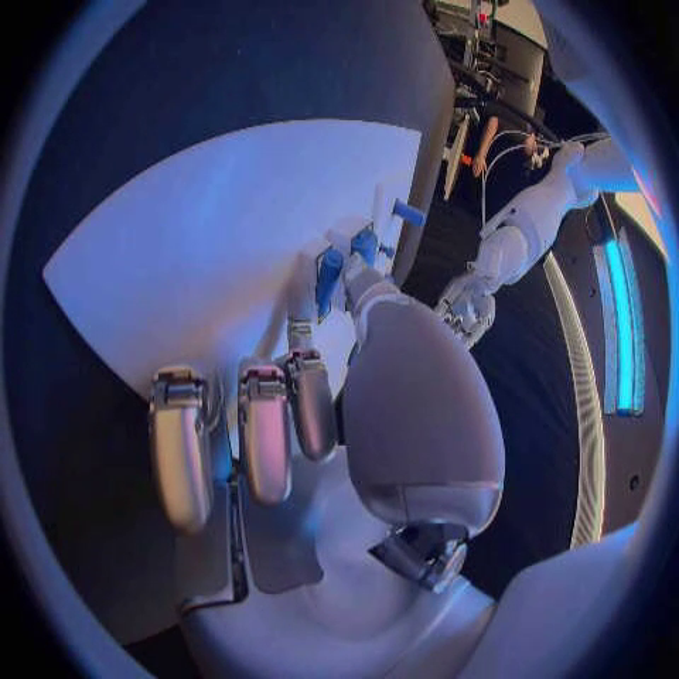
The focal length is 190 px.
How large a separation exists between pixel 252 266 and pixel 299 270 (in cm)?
4.2

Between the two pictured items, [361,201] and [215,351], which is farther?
[361,201]

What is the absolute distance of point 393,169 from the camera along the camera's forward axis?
0.617 feet

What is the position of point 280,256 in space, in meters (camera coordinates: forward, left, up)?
(0.111, 0.033, 0.041)

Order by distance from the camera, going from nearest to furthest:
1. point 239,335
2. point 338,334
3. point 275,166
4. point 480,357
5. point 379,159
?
point 275,166, point 239,335, point 379,159, point 338,334, point 480,357

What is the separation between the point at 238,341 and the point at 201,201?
0.068 meters

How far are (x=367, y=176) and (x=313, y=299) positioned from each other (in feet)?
0.348

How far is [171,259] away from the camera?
5.7cm

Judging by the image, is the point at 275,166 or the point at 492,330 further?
the point at 492,330

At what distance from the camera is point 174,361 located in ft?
0.239

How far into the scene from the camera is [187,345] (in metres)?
0.077

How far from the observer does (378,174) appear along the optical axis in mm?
165

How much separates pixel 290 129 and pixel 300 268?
74 millimetres

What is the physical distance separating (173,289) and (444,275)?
1533 millimetres

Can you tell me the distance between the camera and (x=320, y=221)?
12.8 cm

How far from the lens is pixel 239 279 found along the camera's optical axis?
92 millimetres

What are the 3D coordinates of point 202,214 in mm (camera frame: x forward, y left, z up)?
(61, 54, 42)

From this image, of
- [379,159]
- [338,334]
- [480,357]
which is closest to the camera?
[379,159]

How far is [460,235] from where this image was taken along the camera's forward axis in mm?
1514

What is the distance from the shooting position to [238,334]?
10.6 cm

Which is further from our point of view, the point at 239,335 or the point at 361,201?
the point at 361,201

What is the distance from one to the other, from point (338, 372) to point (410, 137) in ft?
1.087

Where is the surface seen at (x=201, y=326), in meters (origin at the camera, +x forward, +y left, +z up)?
(0.081, 0.066, 0.005)
